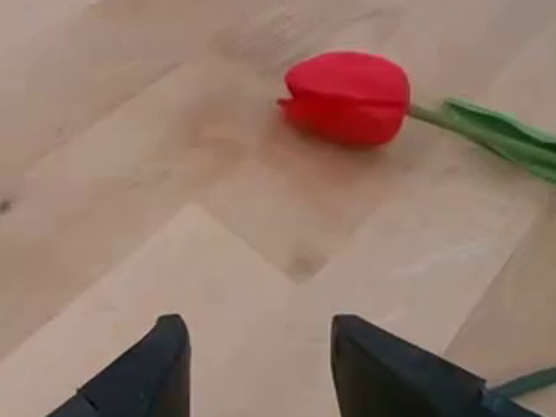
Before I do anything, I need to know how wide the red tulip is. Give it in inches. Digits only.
1.7
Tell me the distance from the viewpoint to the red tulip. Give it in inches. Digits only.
8.0
